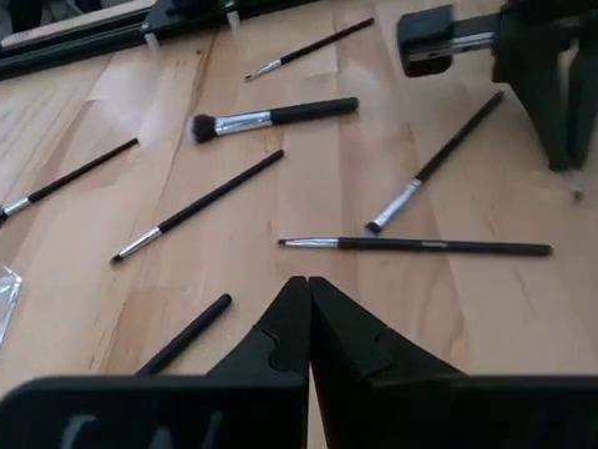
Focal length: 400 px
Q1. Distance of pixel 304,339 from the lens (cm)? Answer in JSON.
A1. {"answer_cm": 7.1}

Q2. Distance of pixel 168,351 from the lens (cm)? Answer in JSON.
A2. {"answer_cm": 20.5}

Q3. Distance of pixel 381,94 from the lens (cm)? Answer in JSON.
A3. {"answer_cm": 32.1}

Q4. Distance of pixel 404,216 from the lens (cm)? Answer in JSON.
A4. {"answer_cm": 23.8}

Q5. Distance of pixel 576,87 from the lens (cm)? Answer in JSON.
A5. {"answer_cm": 22.9}

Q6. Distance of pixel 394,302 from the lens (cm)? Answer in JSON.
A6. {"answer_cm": 20.4}

